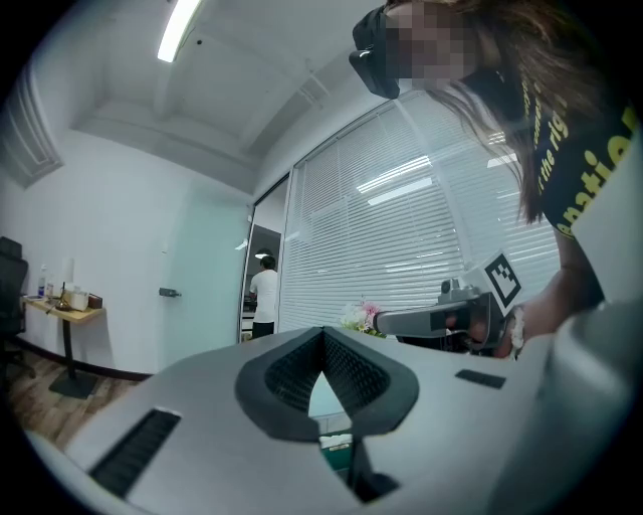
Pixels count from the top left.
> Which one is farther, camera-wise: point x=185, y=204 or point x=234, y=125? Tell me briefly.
Looks like point x=234, y=125.
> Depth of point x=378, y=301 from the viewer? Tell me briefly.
Its depth is about 0.63 m.
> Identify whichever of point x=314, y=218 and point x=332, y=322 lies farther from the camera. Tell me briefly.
I'd go with point x=314, y=218.
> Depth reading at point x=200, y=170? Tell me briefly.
It's roughly 1.52 m from the lens.
